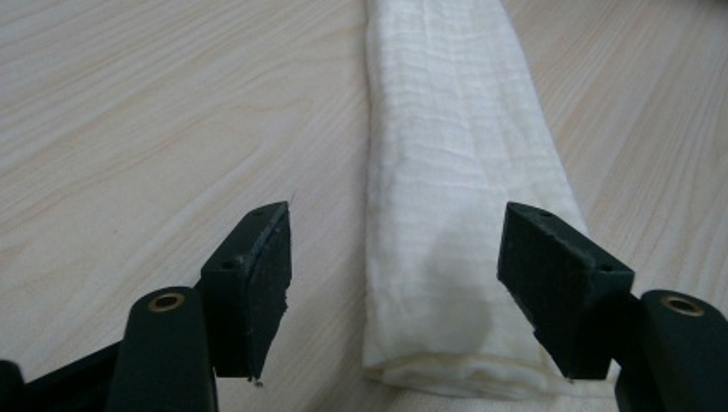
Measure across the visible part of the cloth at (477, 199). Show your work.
True span ~ 8.8 cm
Edges: (368, 199), (574, 199)
Span in the image = 574 - 368 = 206 px
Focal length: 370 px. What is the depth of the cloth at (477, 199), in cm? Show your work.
Distance from the camera = focal length * true span / span in the image = 370 * 8.8 / 206 = 15.8 cm
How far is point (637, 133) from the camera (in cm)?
18.0
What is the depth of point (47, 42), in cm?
17.2
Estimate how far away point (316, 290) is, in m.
0.129
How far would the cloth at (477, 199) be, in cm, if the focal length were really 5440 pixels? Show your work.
Distance from the camera = focal length * true span / span in the image = 5440 * 8.8 / 206 = 232.4 cm
